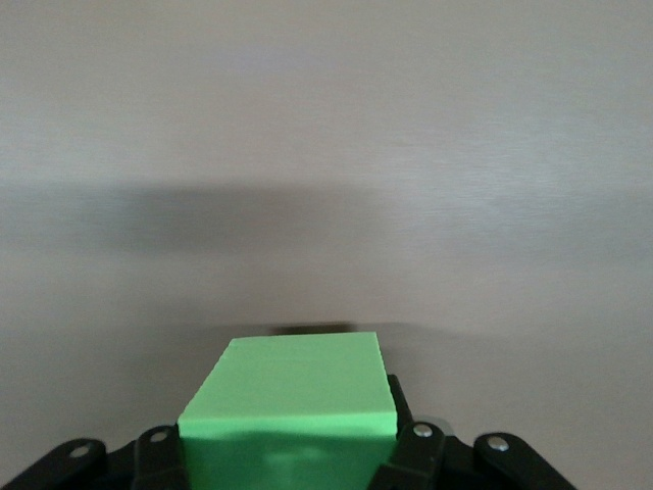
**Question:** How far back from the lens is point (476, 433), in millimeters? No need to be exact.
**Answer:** Its depth is about 189 mm.

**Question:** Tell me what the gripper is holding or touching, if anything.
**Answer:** The gripper has a green block between its fingers.

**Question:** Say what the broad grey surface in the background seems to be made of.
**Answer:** It looks like brushed metal, as it has a dull, streaky sheen.

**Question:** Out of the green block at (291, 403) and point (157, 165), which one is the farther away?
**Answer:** Looks like point (157, 165).

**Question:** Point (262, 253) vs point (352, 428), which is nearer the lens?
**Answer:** Point (352, 428) sits closer.

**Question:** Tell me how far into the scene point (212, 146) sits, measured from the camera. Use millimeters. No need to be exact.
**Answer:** Looks like 177 mm.

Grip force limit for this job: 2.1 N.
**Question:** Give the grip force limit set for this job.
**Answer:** The grip force limit is 2.1 N.

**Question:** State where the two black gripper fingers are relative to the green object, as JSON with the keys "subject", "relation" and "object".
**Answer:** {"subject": "black gripper fingers", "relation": "on either side of", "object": "green object"}

